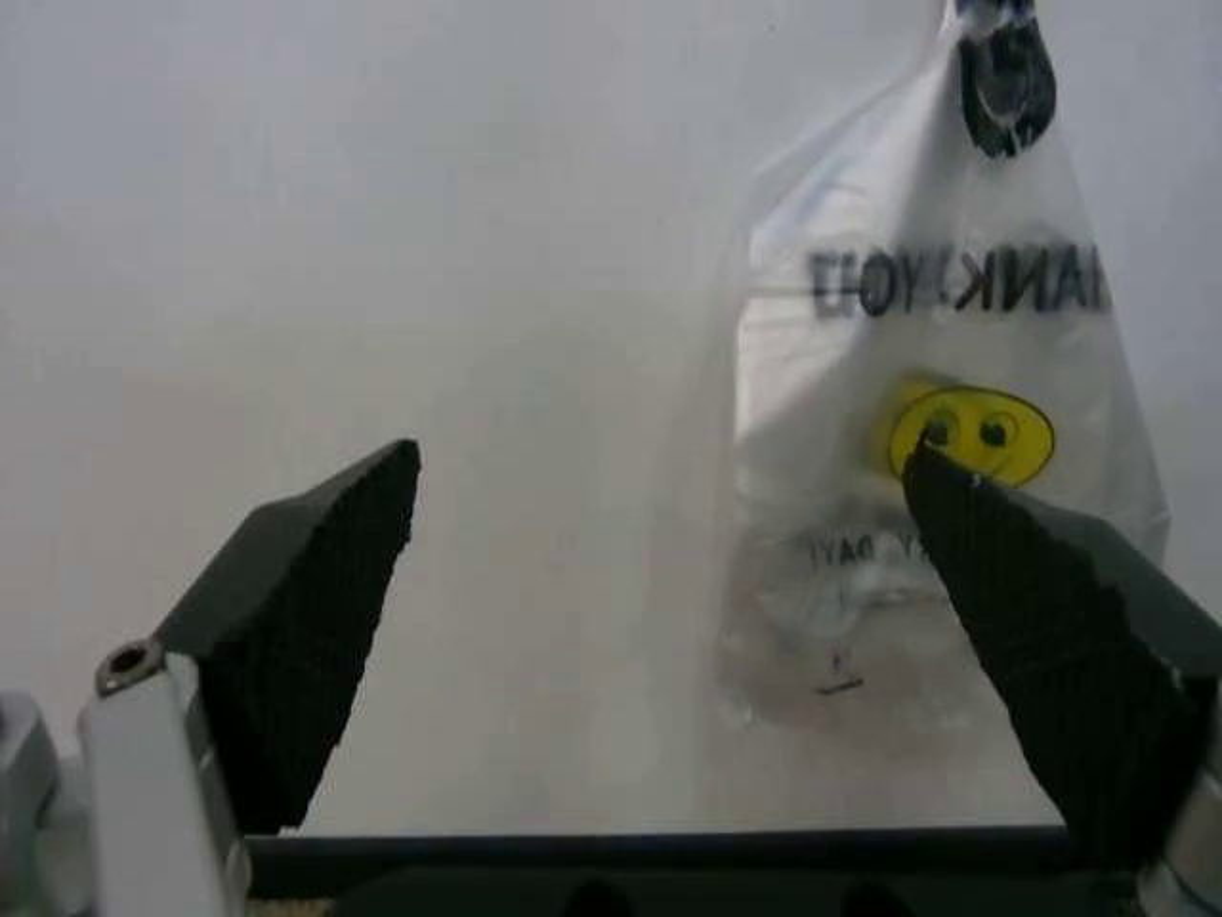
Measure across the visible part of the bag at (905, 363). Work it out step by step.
Physical span ~ 26.9 cm
Endpoints: (737, 355), (1128, 375)
Span in pixels = sqrt((1128 - 737)**2 + (375 - 355)**2) = 392 px
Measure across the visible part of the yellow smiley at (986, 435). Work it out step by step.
Physical span ~ 11.0 cm
Endpoints: (894, 426), (1054, 442)
Span in pixels = sqrt((1054 - 894)**2 + (442 - 426)**2) = 161 px
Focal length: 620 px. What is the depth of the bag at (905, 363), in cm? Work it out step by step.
Depth = focal length * physical span / span in pixels = 620 * 26.9 / 392 = 42.5 cm
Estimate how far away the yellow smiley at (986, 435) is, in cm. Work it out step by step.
Depth = focal length * physical span / span in pixels = 620 * 11.0 / 161 = 42.4 cm
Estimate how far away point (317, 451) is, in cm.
43.6
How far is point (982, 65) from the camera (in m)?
0.374
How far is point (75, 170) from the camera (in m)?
0.375
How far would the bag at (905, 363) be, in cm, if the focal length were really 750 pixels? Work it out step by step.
Depth = focal length * physical span / span in pixels = 750 * 26.9 / 392 = 51.5 cm
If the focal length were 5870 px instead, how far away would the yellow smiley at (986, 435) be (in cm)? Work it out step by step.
Depth = focal length * physical span / span in pixels = 5870 * 11.0 / 161 = 401.1 cm
